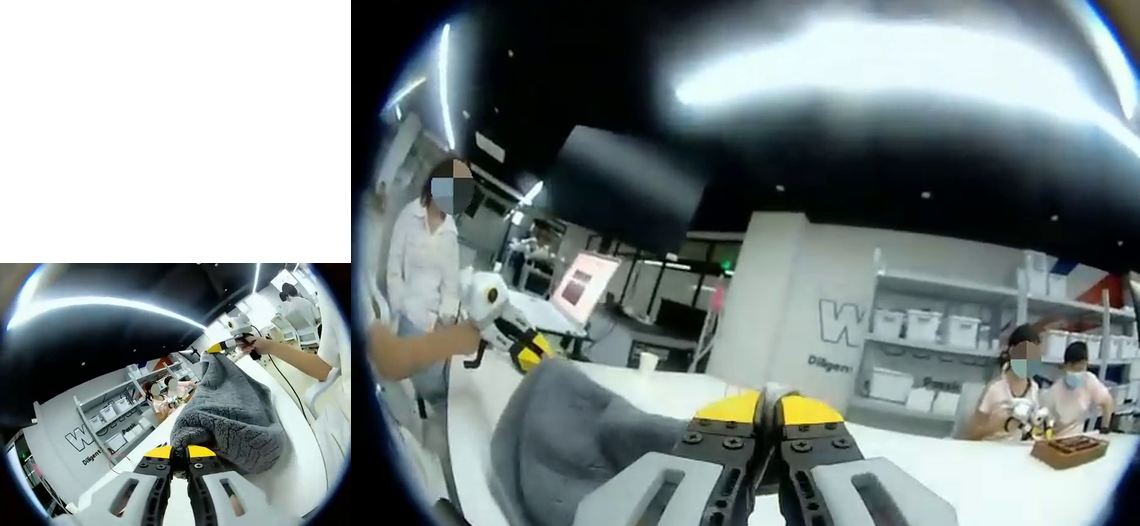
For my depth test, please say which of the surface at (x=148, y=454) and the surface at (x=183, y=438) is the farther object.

the surface at (x=183, y=438)

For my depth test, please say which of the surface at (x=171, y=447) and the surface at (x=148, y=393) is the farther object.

the surface at (x=148, y=393)

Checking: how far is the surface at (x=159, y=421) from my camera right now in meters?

roughly 1.67 meters

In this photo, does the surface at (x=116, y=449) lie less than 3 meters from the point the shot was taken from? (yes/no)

yes

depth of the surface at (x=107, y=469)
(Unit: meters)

roughly 1.73 meters

